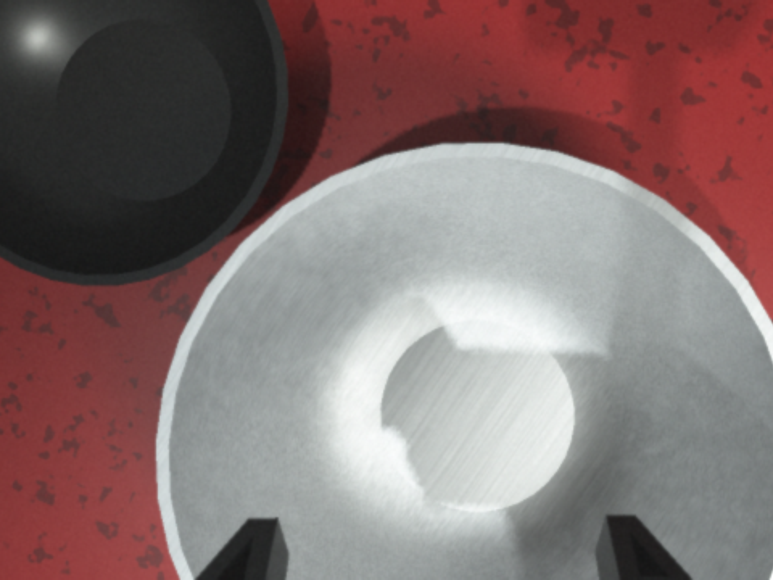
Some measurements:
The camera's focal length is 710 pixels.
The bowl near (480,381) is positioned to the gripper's right.
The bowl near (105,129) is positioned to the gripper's left.
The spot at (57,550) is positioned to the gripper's left.
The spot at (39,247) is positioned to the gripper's left.
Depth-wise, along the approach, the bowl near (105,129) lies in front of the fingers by 0.133 m.
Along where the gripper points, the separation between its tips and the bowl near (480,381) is 0.079 m.
